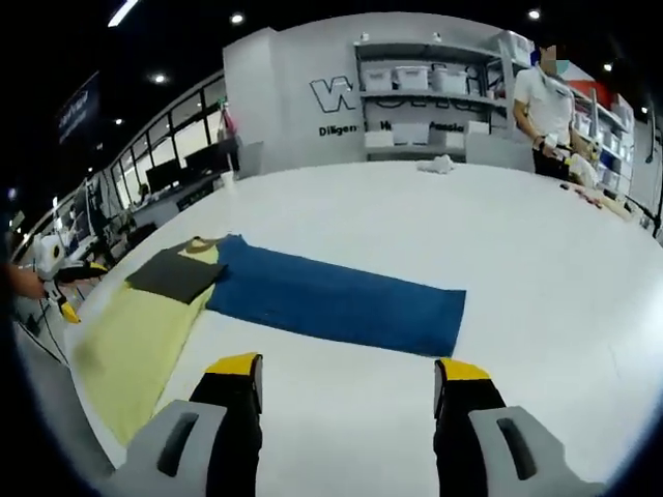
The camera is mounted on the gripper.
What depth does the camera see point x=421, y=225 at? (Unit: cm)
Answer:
36.8 cm
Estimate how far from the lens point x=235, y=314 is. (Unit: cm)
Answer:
23.8 cm
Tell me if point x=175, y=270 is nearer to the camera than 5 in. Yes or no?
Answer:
no
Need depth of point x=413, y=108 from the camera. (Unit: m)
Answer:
1.970 m
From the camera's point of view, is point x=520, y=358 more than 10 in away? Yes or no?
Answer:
no
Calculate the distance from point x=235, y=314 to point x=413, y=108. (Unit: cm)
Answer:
264.9 cm
